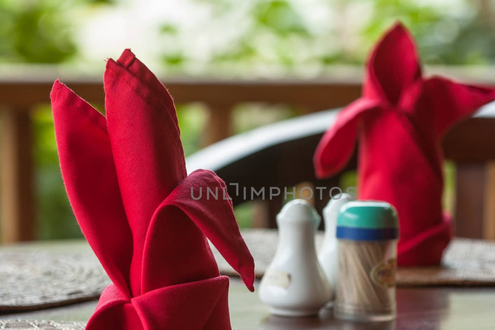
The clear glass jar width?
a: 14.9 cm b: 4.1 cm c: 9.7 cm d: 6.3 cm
b: 4.1 cm
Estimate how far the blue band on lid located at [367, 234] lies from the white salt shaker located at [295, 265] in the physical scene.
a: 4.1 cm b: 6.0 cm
b: 6.0 cm
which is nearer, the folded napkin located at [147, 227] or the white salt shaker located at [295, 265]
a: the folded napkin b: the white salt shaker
a: the folded napkin
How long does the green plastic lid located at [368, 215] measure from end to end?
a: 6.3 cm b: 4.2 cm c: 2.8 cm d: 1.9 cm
b: 4.2 cm
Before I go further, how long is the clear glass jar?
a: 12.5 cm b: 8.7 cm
b: 8.7 cm
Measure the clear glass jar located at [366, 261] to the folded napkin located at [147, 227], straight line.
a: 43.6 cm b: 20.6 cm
b: 20.6 cm
